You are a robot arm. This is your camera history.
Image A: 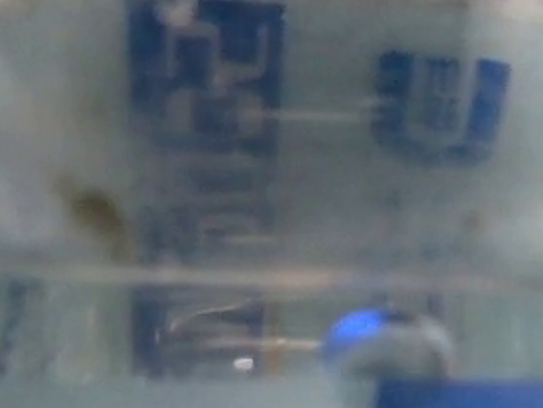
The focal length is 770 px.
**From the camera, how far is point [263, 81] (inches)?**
3.2 inches.

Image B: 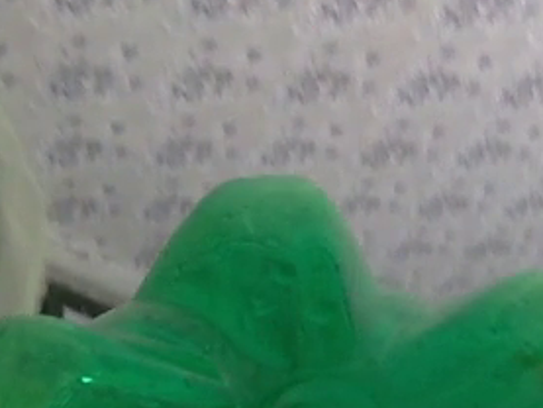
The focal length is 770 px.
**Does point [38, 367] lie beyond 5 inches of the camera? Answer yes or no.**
No.

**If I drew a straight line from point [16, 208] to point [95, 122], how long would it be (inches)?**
12.8 inches.

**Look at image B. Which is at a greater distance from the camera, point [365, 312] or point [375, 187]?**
Point [375, 187].

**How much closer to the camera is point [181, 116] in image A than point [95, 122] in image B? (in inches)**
19.9 inches.

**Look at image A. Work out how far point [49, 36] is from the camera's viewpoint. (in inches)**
3.2 inches.

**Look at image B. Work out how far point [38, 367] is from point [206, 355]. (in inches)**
0.6 inches.

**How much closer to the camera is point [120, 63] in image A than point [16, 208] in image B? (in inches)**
7.5 inches.

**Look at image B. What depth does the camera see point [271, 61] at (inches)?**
21.6 inches.

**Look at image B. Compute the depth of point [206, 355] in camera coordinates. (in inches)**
2.7 inches.

